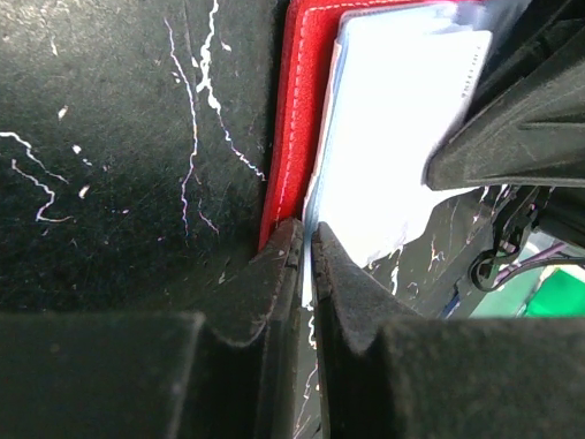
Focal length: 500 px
(1) L/R offset to the red card holder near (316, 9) from the tips? Answer in a sentence.
Solution: The left/right gap between the gripper fingers and the red card holder measures 0.3cm right.
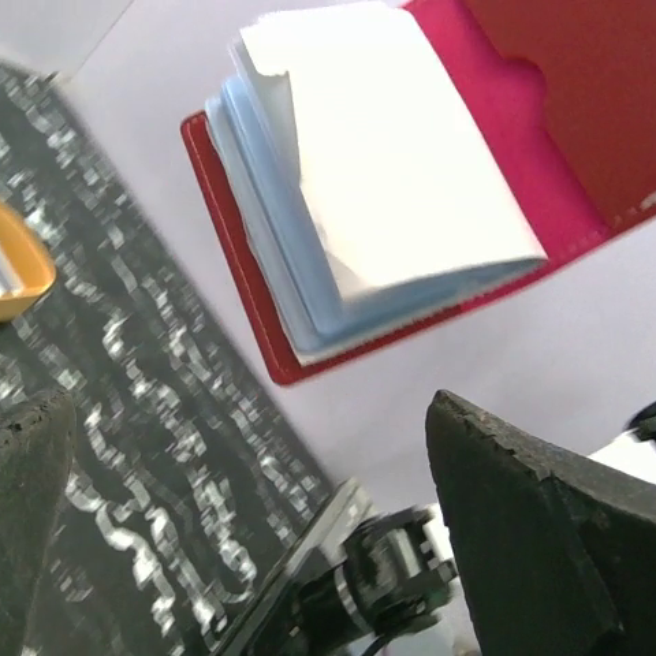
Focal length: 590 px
(2) L/R offset to the red card holder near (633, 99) from the tips? Answer in a sentence.
Solution: The left/right gap between the gripper fingers and the red card holder measures 9.8cm right.
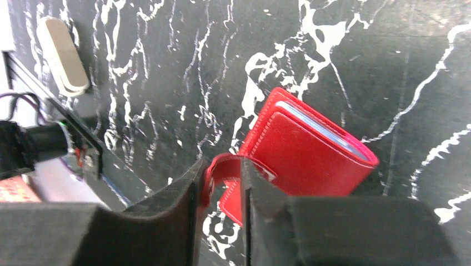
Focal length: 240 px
(3) L/R offset to the red card holder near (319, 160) from the tips? Answer in a sentence.
Solution: The left/right gap between the gripper fingers and the red card holder measures 5.6cm right.
